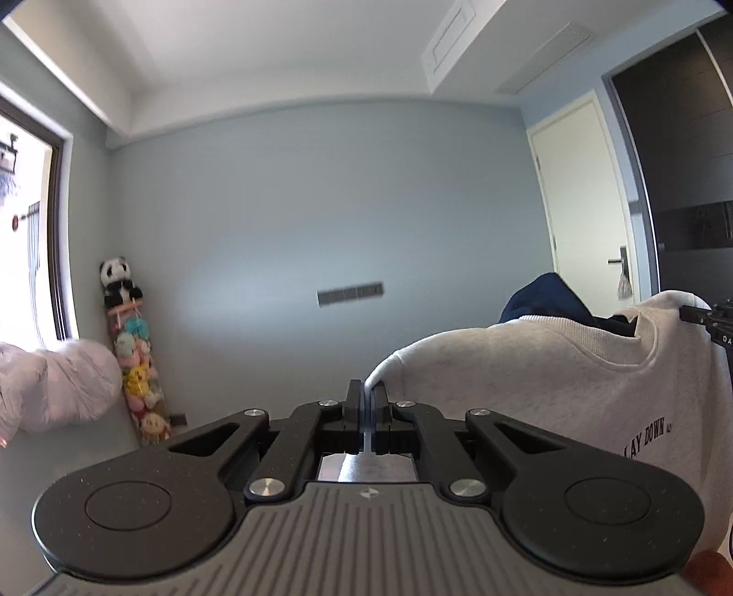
What is the depth value of the spot at pixel (452,123)? Measure in metres. Just the number.
Answer:
2.28
Estimate the real-world distance between the spot at pixel (265,122) and the spot at pixel (130,94). Measure in metres. Just the number.
Answer:
1.15
Does the spot at pixel (265,122) appear closer to the camera than the spot at pixel (524,178) in this picture?
Answer:
yes
Is the spot at pixel (126,294) at a shallower depth than the spot at pixel (452,162)?
Answer:
yes
What's the camera depth reading for the spot at pixel (290,349)? Measure in metres. Just the number.
Answer:
2.12
Give me the range from the camera to the spot at pixel (130,94). Measure in metres. Just the number.
Answer:
1.68
how far between the spot at pixel (452,162) and the spot at pixel (452,123)
Measure in metres. Just the number.
Answer:
0.35
